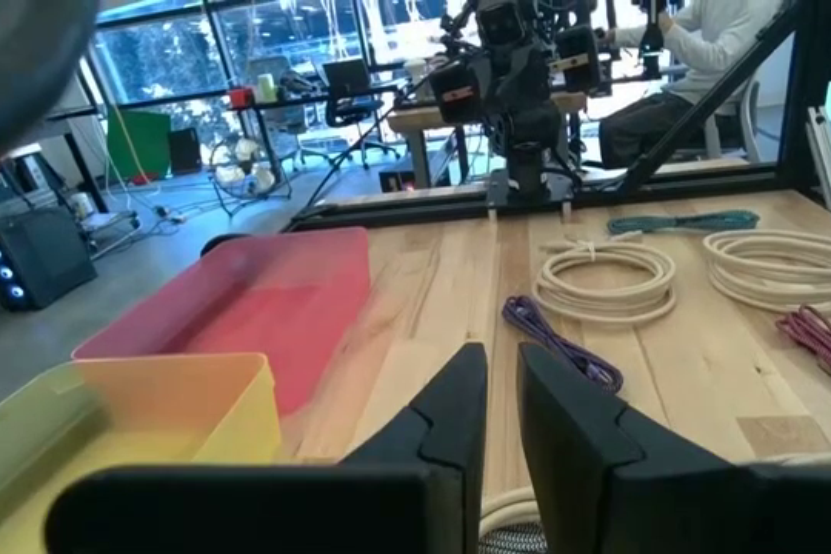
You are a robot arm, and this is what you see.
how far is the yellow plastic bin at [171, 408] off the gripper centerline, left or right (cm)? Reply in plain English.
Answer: The side-to-side move that centers the gripper on the yellow plastic bin at [171, 408] is 23.4cm to the left.
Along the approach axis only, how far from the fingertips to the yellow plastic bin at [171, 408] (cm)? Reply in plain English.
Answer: The yellow plastic bin at [171, 408] lies ahead of the gripper tips, along the gripper axis, by 23.2cm.
